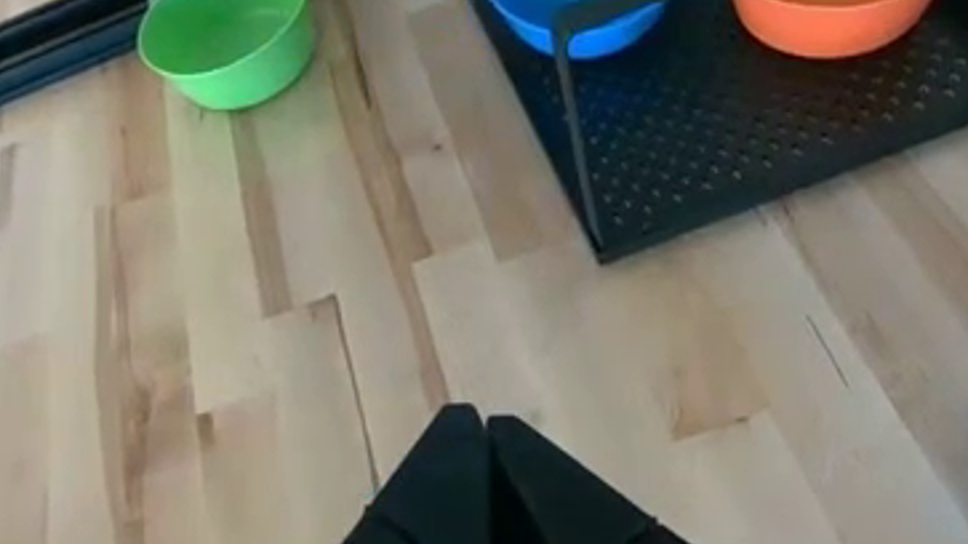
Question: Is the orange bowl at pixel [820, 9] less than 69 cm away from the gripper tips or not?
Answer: Yes.

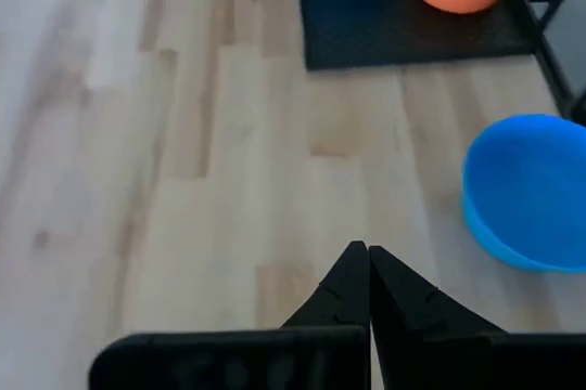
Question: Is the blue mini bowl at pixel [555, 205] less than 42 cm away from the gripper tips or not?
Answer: Yes.

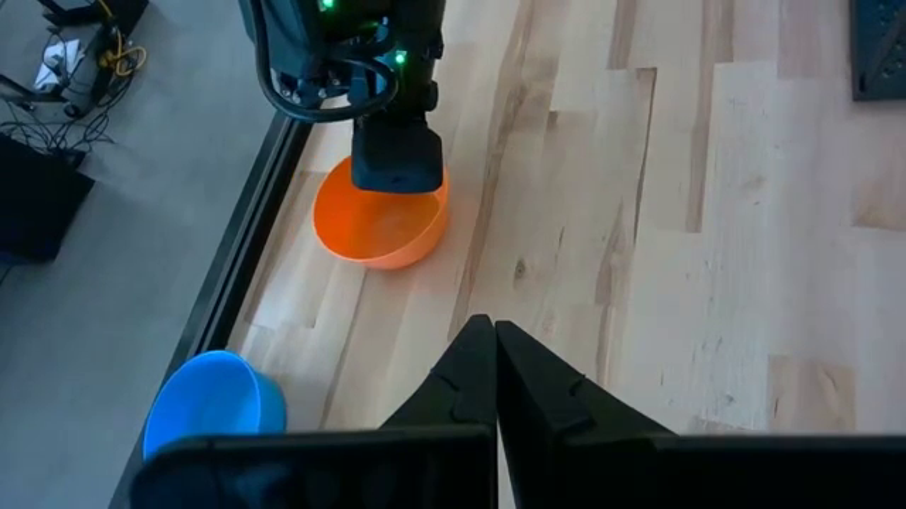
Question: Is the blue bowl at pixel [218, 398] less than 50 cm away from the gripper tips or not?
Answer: Yes.

